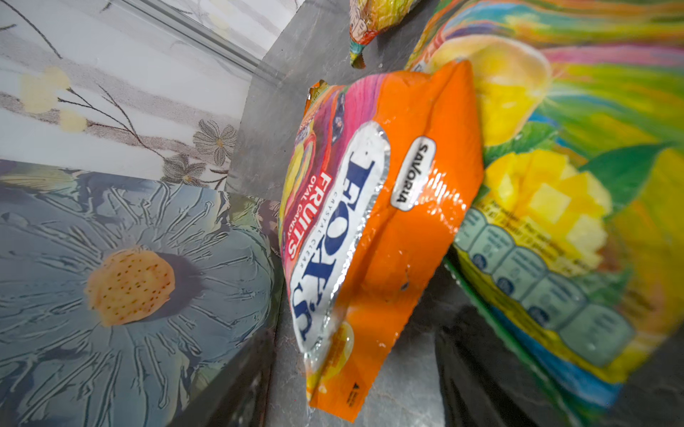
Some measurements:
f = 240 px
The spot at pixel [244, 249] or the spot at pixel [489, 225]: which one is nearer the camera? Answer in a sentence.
The spot at pixel [489, 225] is the nearer one.
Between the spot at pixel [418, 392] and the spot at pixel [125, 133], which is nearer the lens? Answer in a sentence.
The nearer one is the spot at pixel [418, 392].
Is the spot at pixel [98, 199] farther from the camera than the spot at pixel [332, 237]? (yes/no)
yes
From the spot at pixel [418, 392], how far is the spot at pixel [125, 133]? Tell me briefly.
Approximately 65.9 cm.
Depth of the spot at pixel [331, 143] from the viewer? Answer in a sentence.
That's 11.7 cm.
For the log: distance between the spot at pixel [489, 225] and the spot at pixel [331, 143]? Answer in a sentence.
That's roughly 7.7 cm.
